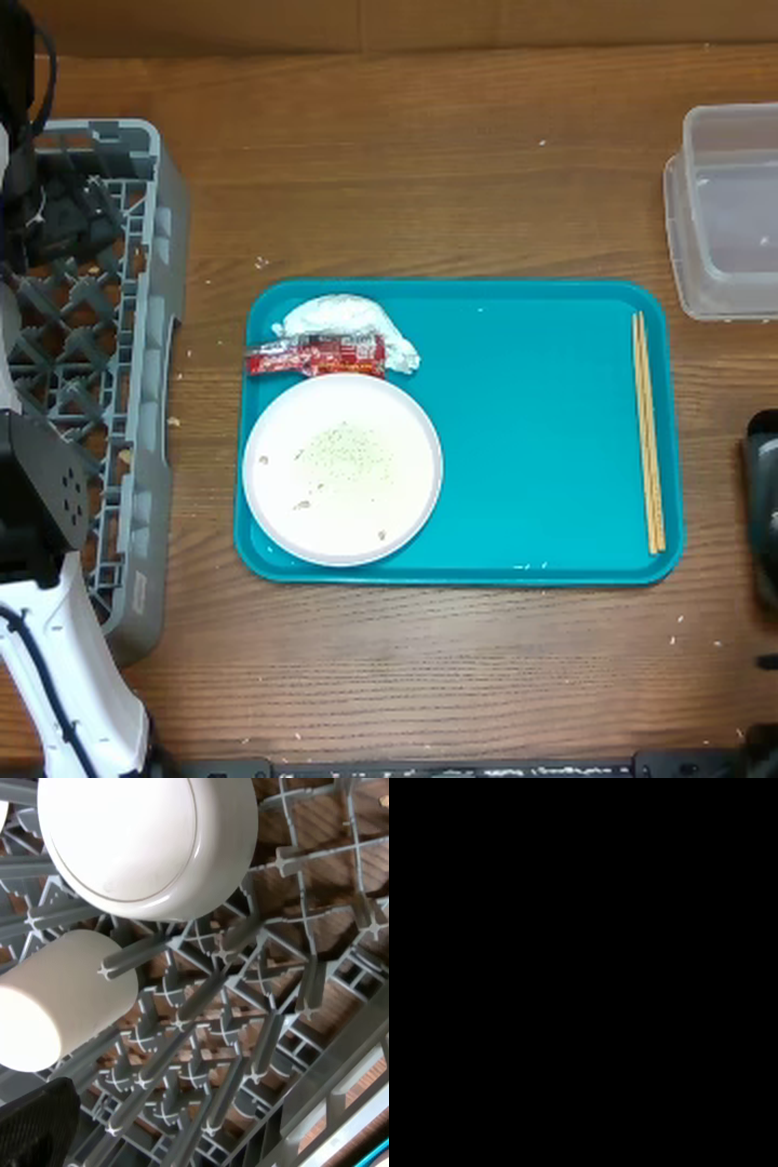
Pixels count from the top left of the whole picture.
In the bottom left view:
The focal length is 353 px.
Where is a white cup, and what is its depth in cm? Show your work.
Position in the image: (46, 999)
Opposite edges: (25, 960), (82, 1044)
Span in the image = sqrt((82 - 25)**2 + (1044 - 960)**2) = 102 px
Physical span ~ 6.2 cm
Depth = focal length * physical span / span in the image = 353 * 6.2 / 102 = 21.5 cm
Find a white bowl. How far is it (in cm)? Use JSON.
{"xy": [150, 843], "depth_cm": 16.7}
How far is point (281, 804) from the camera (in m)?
0.215
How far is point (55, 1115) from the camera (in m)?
0.085
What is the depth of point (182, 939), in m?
0.267
